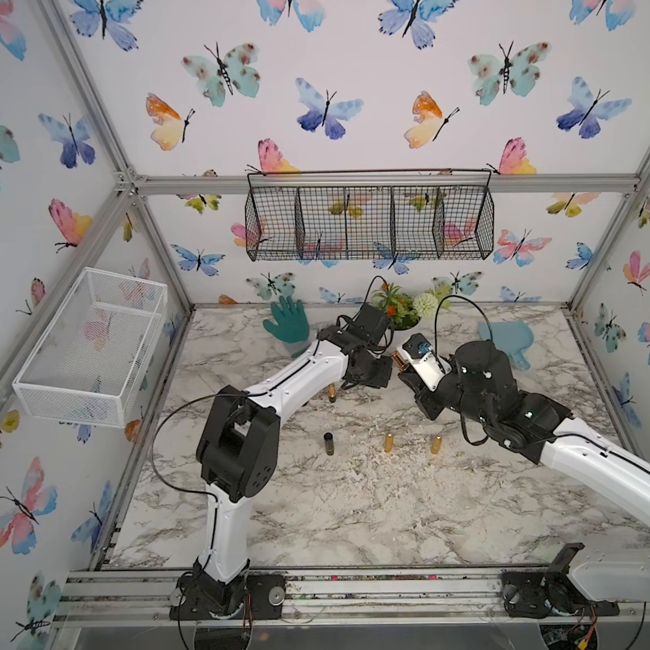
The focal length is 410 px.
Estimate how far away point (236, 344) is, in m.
1.144
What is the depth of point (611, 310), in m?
1.112
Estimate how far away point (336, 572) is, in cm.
78.9
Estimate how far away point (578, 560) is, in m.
0.637
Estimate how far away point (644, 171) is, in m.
0.926
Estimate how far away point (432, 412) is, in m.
0.674
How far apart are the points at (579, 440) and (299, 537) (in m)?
0.577
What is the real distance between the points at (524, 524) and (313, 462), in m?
0.464
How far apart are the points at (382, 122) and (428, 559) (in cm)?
90.4
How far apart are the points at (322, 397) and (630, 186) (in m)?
0.887
